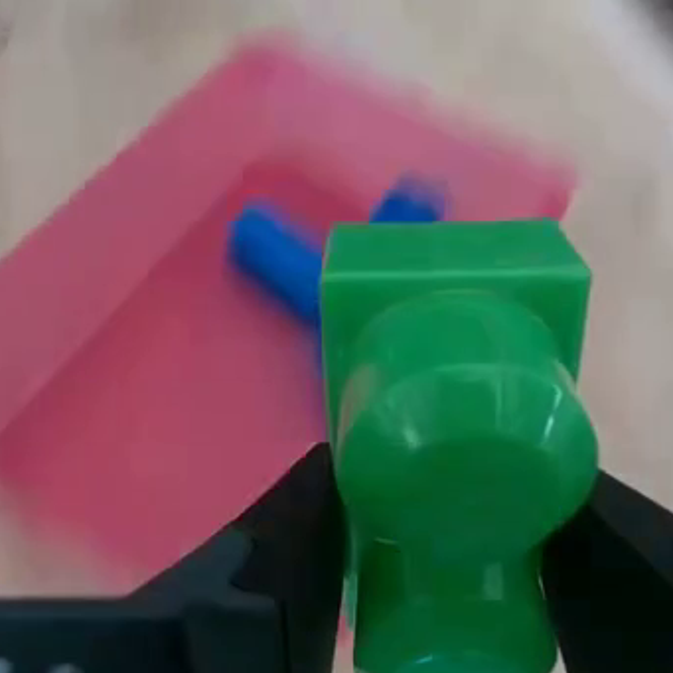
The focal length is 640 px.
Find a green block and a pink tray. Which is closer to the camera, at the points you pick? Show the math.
Green block: at (454, 299), depth ≈ 7.6 cm
Pink tray: at (107, 381), depth ≈ 29.6 cm
Compare the depths: 7.6 < 29.6
Answer: green block
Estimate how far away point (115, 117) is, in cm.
37.8
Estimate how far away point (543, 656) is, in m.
0.081
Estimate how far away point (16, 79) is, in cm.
38.6
